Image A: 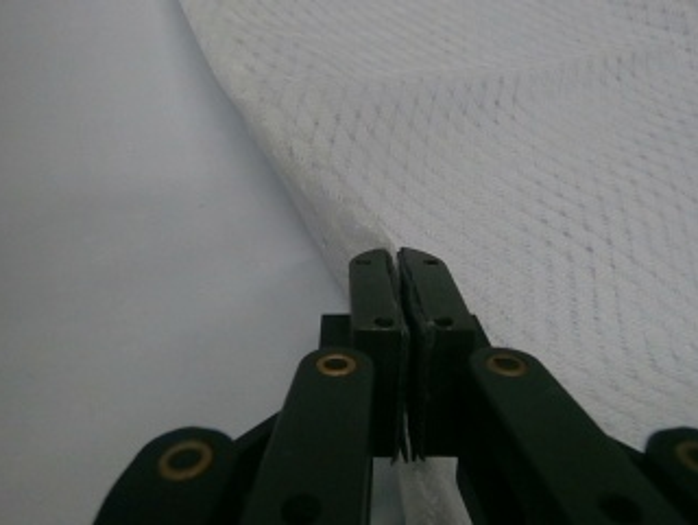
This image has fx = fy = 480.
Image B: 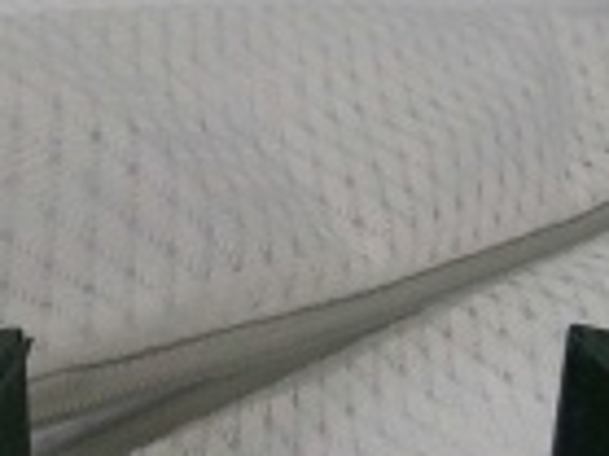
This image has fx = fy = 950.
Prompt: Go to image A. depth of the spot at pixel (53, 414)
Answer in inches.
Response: 4.0

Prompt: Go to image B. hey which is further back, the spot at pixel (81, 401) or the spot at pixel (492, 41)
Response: spot at pixel (492, 41)

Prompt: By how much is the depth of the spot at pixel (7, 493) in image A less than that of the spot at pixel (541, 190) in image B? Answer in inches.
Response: 4.1

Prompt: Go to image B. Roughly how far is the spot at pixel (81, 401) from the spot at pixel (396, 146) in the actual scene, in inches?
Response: 3.1

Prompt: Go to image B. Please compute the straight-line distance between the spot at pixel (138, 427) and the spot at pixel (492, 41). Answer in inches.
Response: 4.4

